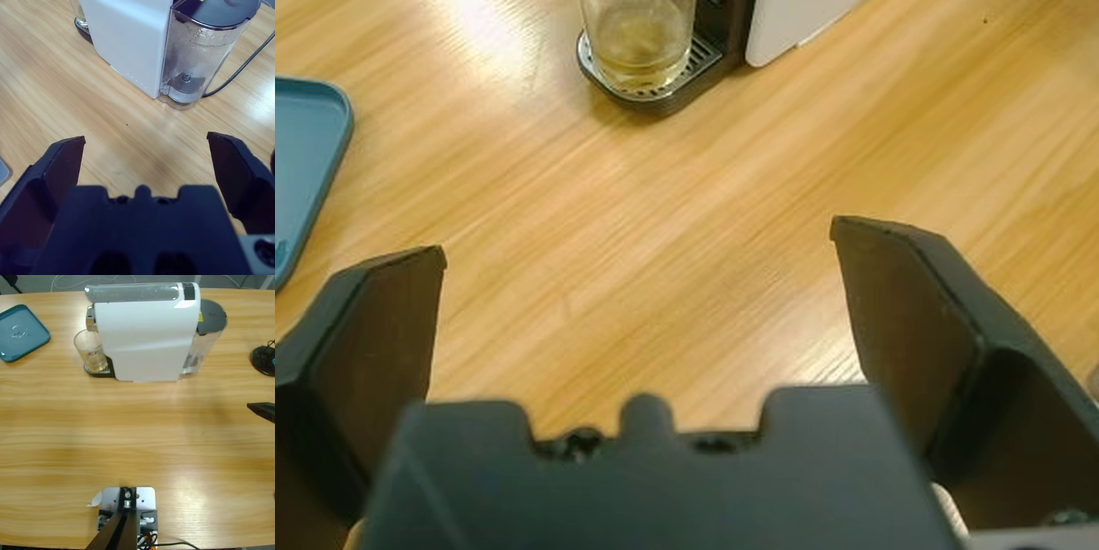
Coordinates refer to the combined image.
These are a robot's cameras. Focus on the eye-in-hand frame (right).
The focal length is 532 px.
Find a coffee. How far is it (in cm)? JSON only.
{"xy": [638, 47], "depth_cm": 31.3}
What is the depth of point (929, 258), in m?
0.090
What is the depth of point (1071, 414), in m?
0.065
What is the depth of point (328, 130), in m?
0.364
